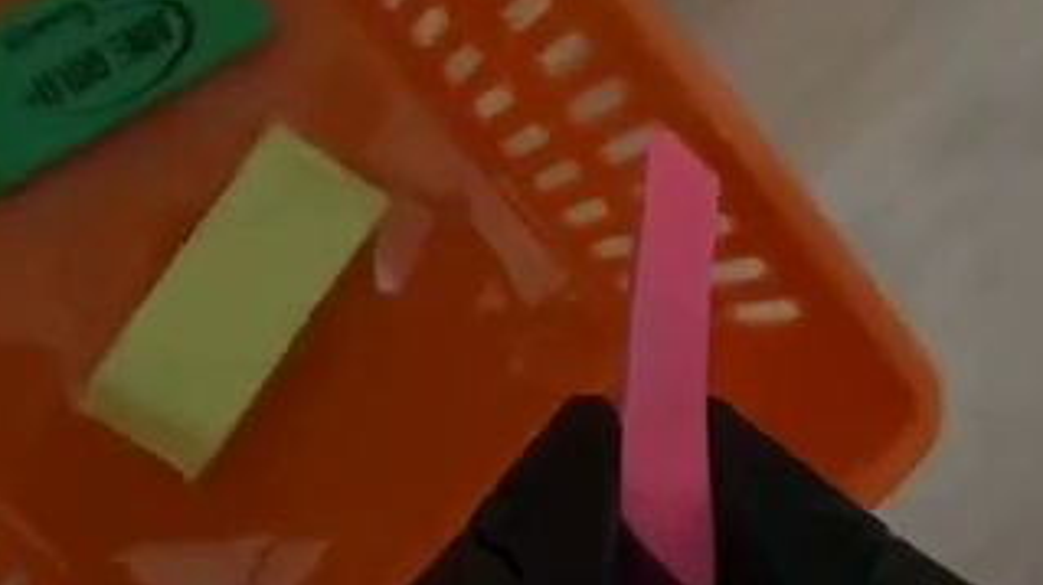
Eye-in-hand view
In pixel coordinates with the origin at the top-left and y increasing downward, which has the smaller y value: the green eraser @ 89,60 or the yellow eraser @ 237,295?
the green eraser
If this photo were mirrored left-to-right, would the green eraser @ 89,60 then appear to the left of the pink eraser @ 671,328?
no
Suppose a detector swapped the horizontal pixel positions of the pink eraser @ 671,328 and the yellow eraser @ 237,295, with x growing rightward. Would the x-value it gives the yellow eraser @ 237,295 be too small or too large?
too large
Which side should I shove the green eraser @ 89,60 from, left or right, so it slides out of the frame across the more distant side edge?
left
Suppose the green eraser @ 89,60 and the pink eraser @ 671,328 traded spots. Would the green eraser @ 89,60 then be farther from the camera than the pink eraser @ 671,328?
no
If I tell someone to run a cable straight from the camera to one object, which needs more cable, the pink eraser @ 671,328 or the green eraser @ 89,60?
the green eraser
